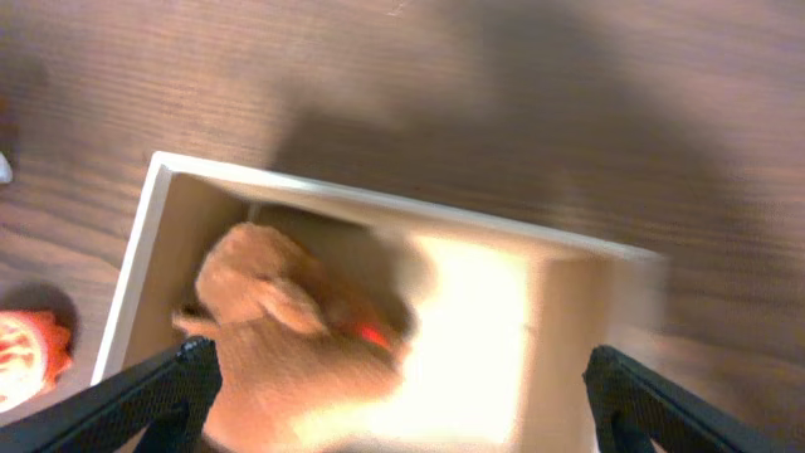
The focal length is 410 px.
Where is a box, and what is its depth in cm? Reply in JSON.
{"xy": [523, 293], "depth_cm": 24.5}
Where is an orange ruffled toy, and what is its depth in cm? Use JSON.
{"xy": [34, 339], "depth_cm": 21.7}
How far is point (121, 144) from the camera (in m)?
0.251
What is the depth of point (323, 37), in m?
0.261
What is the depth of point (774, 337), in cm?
24.8
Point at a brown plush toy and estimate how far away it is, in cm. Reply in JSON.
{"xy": [308, 345], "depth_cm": 17.1}
